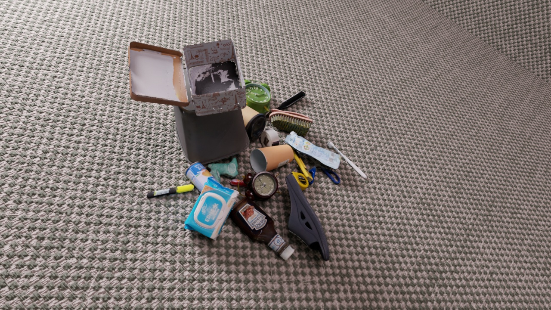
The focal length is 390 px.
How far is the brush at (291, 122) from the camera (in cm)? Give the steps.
Edges: (269, 116), (310, 127)
Actual size parallel to the image plane ≈ 14.4 cm
Size in the image = √((310 − 269)² + (127 − 116)²) = 42 px
Distance from the camera = focal length × actual size / size in the image = 390 × 14.4 / 42 = 133.7 cm
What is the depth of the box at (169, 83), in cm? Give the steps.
Edges: (129, 79), (242, 77)
Actual size parallel to the image plane ≈ 27.1 cm
Size in the image = √((242 − 129)² + (79 − 77)²) = 113 px
Distance from the camera = focal length × actual size / size in the image = 390 × 27.1 / 113 = 93.5 cm
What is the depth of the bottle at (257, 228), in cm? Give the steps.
Edges: (234, 204), (290, 255)
Actual size parallel to the image plane ≈ 20.0 cm
Size in the image = √((290 − 234)² + (255 − 204)²) = 76 px
Distance from the camera = focal length × actual size / size in the image = 390 × 20.0 / 76 = 102.6 cm
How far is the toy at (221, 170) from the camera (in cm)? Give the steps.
Edges: (210, 172), (237, 165)
Actual size parallel to the image plane ≈ 8.2 cm
Size in the image = √((237 − 210)² + (172 − 165)²) = 28 px
Distance from the camera = focal length × actual size / size in the image = 390 × 8.2 / 28 = 114.2 cm
